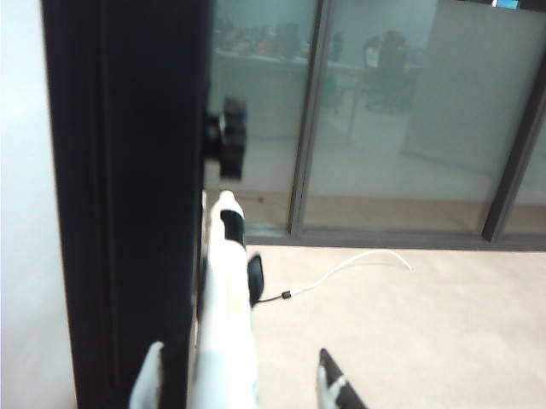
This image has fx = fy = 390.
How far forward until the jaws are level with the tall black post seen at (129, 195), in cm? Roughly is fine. 1 centimeter along the approach axis.
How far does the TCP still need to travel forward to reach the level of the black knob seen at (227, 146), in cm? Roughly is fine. Roughly 2 centimeters ahead of the tips.
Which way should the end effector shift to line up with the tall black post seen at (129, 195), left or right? For the tall black post seen at (129, 195), it's left.
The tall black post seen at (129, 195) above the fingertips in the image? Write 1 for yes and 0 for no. 1.
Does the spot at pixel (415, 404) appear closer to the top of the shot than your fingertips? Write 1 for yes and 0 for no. 0.
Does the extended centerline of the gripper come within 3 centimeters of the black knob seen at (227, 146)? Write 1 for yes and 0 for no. 0
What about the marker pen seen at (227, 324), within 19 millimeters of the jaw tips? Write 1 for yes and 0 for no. 1
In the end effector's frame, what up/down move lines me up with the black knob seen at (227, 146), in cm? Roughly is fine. The TCP, moving up or down in the gripper's frame to center on the black knob seen at (227, 146), needs to go 5 centimeters up.
